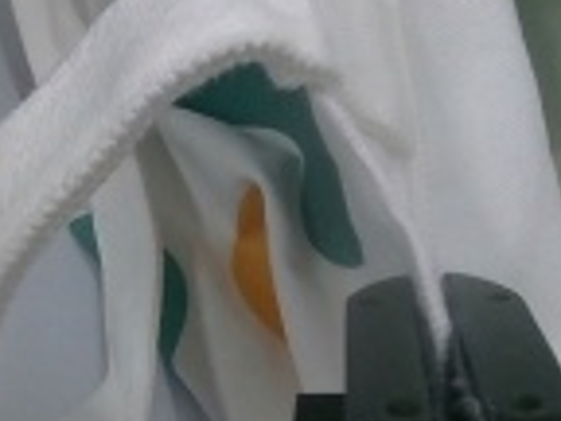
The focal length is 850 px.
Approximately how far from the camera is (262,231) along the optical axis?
0.231 meters

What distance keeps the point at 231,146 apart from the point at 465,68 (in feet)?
0.405

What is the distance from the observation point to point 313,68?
0.094 meters

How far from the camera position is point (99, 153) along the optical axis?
87mm

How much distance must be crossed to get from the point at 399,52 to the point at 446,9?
0.014m

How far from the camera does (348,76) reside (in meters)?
0.103

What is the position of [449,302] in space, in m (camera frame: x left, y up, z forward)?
(-0.021, -0.011, 0.101)

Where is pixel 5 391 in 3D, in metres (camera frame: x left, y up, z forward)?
(0.081, -0.054, 0.255)

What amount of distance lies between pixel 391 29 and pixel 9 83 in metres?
0.229

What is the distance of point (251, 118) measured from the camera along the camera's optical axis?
0.236m

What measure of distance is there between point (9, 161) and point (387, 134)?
0.044m

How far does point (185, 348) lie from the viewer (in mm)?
249

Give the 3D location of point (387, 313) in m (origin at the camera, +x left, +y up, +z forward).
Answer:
(-0.013, -0.012, 0.098)

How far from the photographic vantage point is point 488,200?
0.379 feet

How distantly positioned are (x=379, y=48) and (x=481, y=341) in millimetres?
42

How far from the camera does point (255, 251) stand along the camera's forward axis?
9.34 inches

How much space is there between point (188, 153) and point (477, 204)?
14.4cm

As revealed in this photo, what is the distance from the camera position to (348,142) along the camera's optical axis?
0.104 meters
